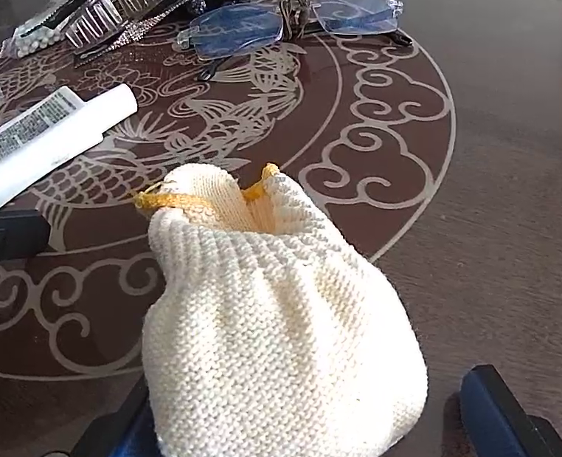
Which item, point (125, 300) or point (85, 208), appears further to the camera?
point (85, 208)

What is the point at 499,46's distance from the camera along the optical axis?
0.256m

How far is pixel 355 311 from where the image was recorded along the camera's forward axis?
9.1 centimetres

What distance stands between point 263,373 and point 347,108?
15.5 cm

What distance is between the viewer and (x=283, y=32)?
9.81 inches

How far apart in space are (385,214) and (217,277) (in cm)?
8.6

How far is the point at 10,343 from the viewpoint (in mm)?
137

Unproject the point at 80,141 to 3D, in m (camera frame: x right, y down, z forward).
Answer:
(-0.091, -0.040, 0.191)

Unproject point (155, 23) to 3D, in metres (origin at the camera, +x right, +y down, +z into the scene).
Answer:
(-0.085, -0.135, 0.273)

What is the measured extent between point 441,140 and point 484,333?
9.5 cm

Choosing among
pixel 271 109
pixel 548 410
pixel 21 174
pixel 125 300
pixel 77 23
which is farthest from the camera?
pixel 77 23

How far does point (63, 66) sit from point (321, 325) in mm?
273

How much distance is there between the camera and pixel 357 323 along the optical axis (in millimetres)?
90

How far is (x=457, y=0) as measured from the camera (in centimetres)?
31.0

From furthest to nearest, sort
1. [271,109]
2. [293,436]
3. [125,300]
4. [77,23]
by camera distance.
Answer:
[77,23] > [271,109] > [125,300] > [293,436]

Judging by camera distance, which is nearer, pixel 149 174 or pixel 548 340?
pixel 548 340

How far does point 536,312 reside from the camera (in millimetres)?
132

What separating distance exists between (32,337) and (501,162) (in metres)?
0.198

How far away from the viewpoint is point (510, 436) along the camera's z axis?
7.7cm

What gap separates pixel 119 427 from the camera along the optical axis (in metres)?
0.086

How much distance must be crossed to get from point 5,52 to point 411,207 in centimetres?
33.8

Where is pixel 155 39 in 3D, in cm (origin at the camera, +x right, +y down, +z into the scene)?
(-8.5, -12.6, 27.8)

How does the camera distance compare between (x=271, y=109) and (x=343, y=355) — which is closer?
(x=343, y=355)
